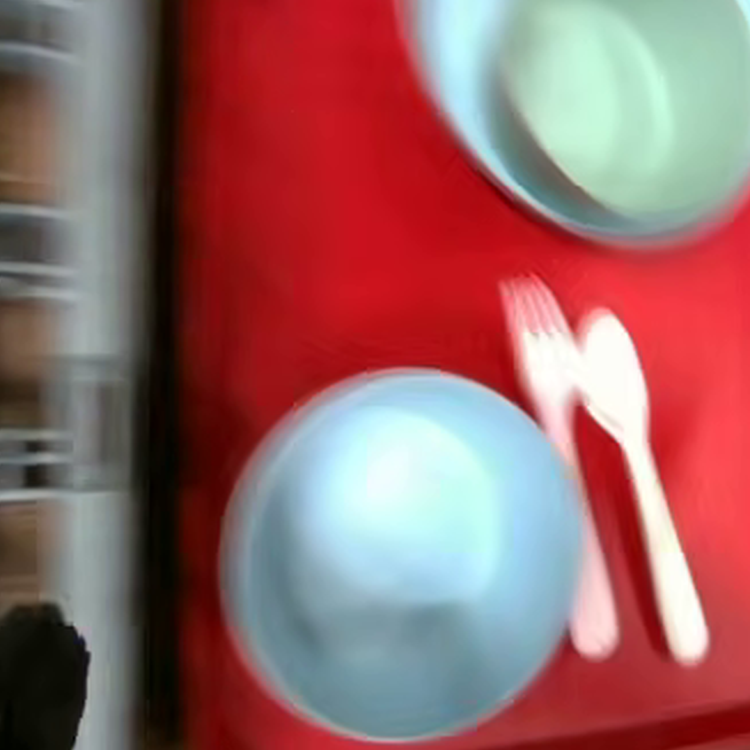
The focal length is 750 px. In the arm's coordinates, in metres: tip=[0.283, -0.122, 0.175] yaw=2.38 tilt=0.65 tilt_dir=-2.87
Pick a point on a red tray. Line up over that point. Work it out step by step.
Red tray: at (356, 239)
Where the gripper would land: (263, 524)
Gap right in the image ≈ 0.037 m
Gap up in the image ≈ 0.105 m
Image right, in the arm's axes = (cos(yaw), sin(yaw)) = (cos(2.38), sin(2.38)) = (-0.724, 0.690)
Image up, in the arm's axes = (-sin(yaw), cos(yaw)) = (-0.690, -0.724)
Move = gap right × image right + gap up × image up = 0.037 × (-0.724, 0.690) + 0.105 × (-0.690, -0.724) = (-0.099, -0.050) m
New position = tip + move = (0.283, -0.122) + (-0.099, -0.050) = (0.184, -0.172) m
Length of the move = √((-0.099)² + (-0.050)²) = 0.111 m
Lined up before the move (within 0.02 m)? 0.111 ≥ 0.02, so no
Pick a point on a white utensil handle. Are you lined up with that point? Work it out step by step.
White utensil handle: at (682, 618)
Where the gripper would land: (263, 524)
Gap right in the image ≈ 0.186 m
Gap up in the image ≈ -0.049 m
Image right, in the arm's axes = (cos(yaw), sin(yaw)) = (cos(2.38), sin(2.38)) = (-0.724, 0.690)
Image up, in the arm's axes = (-sin(yaw), cos(yaw)) = (-0.690, -0.724)
Move = gap right × image right + gap up × image up = 0.186 × (-0.724, 0.690) + (-0.049) × (-0.690, -0.724) = (-0.101, 0.164) m
New position = tip + move = (0.283, -0.122) + (-0.101, 0.164) = (0.182, 0.042) m
Length of the move = √((-0.101)² + 0.164²) = 0.193 m
Lined up (within 0.02 m)? 0.193 ≥ 0.02, so no
